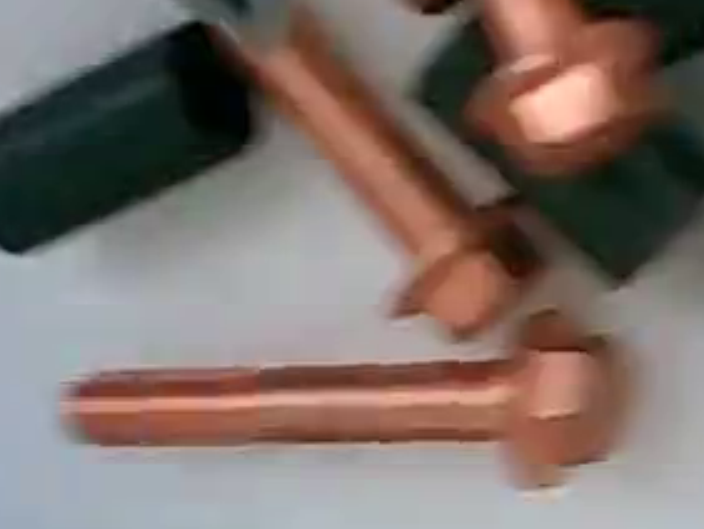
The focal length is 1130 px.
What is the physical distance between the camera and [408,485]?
0.258 meters

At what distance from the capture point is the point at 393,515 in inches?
10.07

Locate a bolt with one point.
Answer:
(333,402)

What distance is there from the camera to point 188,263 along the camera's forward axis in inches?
9.92

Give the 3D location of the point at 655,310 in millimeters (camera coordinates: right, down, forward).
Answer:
(65, 10, 241)

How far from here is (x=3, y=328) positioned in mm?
240

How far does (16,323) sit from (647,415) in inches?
5.29

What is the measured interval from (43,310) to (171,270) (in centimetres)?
2.8

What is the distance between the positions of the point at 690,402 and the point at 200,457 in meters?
0.105

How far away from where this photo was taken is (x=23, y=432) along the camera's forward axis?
23.8 centimetres

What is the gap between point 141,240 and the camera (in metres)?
0.250

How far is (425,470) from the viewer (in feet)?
0.850

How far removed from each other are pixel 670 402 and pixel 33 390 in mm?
134

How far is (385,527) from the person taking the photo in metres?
0.255

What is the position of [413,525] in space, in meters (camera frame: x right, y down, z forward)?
(0.014, 0.058, 0.256)
